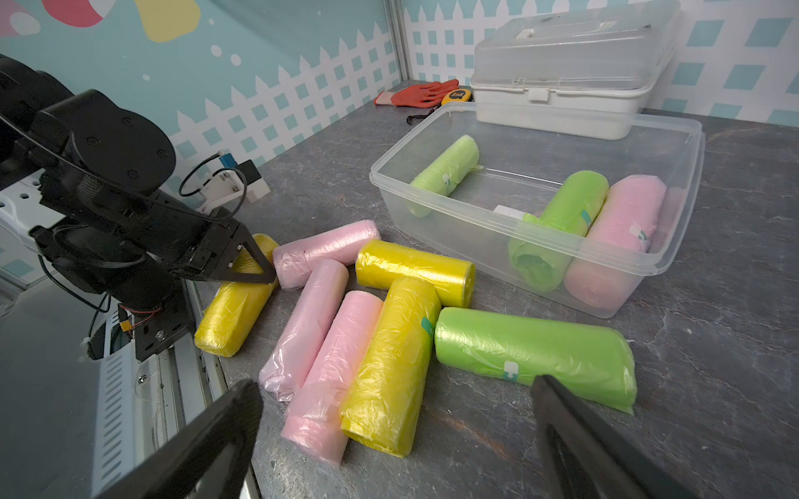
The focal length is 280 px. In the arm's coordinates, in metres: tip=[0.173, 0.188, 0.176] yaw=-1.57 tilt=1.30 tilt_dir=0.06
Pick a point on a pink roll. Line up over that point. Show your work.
Pink roll: pixel (312, 428)
Going straight down, the gripper lands at: (445, 492)
Offset right in the image ≈ -0.093 m
Offset up in the image ≈ 0.031 m
Image right, in the arm's axes = (cos(yaw), sin(yaw)) = (cos(-1.57), sin(-1.57)) = (0.001, -1.000)
Image up, in the arm's axes = (-sin(yaw), cos(yaw)) = (1.000, 0.001)
Move = offset right × image right + offset up × image up = -0.093 × (0.001, -1.000) + 0.031 × (1.000, 0.001) = (0.031, 0.093) m
Target = tip + move = (0.173, 0.188) + (0.031, 0.093) = (0.204, 0.281) m
Length of the move = √(0.031² + 0.093²) = 0.098 m
Lined up before the move (within 0.02 m)? 0.098 ≥ 0.02, so no
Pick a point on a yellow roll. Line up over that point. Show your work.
Yellow roll: pixel (381, 404)
Going straight down, the gripper lands at: (445, 492)
Offset right in the image ≈ -0.037 m
Offset up in the image ≈ 0.041 m
Image right, in the arm's axes = (cos(yaw), sin(yaw)) = (cos(-1.57), sin(-1.57)) = (0.001, -1.000)
Image up, in the arm's axes = (-sin(yaw), cos(yaw)) = (1.000, 0.001)
Move = offset right × image right + offset up × image up = -0.037 × (0.001, -1.000) + 0.041 × (1.000, 0.001) = (0.041, 0.037) m
Target = tip + move = (0.173, 0.188) + (0.041, 0.037) = (0.214, 0.225) m
Length of the move = √(0.041² + 0.037²) = 0.055 m
Lined up before the move (within 0.02 m)? 0.055 ≥ 0.02, so no
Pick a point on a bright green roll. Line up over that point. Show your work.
Bright green roll: pixel (514, 349)
Going straight down, the gripper lands at: (445, 492)
Offset right in the image ≈ 0.069 m
Offset up in the image ≈ 0.075 m
Image right, in the arm's axes = (cos(yaw), sin(yaw)) = (cos(-1.57), sin(-1.57)) = (0.001, -1.000)
Image up, in the arm's axes = (-sin(yaw), cos(yaw)) = (1.000, 0.001)
Move = offset right × image right + offset up × image up = 0.069 × (0.001, -1.000) + 0.075 × (1.000, 0.001) = (0.075, -0.069) m
Target = tip + move = (0.173, 0.188) + (0.075, -0.069) = (0.248, 0.119) m
Length of the move = √(0.075² + (-0.069)²) = 0.102 m
Lined up before the move (within 0.02 m)? 0.102 ≥ 0.02, so no
